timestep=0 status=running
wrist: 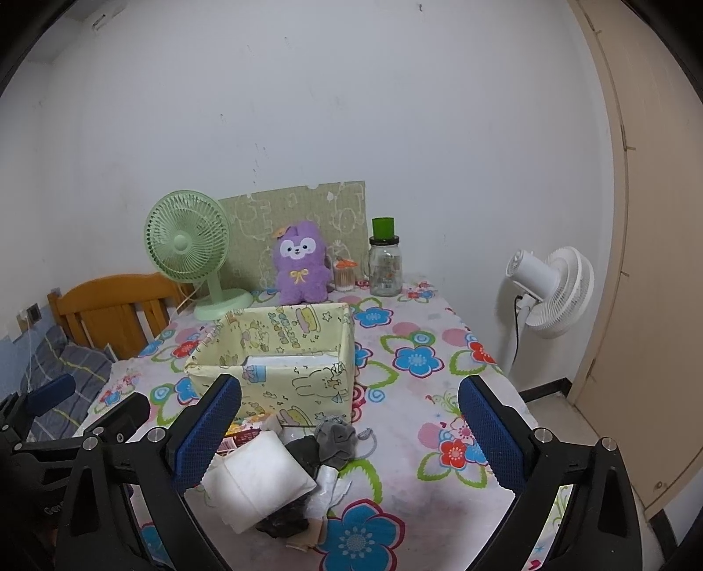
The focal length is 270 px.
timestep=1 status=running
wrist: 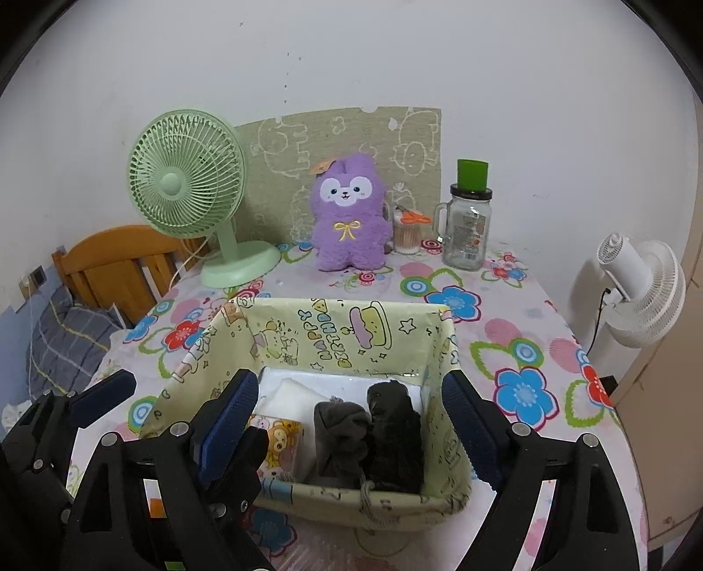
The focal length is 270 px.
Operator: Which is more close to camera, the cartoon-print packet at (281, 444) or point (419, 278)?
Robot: The cartoon-print packet at (281, 444).
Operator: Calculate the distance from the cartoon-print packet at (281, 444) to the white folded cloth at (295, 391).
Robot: 6.4 centimeters.
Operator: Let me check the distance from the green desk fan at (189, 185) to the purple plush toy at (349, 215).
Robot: 26.0 centimeters.
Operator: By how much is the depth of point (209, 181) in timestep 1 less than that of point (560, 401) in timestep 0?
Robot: 70.3 centimeters.
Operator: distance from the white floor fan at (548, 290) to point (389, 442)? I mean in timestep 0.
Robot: 64.5 centimeters.
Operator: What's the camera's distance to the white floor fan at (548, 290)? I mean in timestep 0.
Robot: 61.2 centimeters.
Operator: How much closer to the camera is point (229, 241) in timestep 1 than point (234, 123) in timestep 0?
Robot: 10.9 centimeters.
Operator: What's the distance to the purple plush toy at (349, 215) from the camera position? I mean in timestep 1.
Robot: 43.1 centimeters.
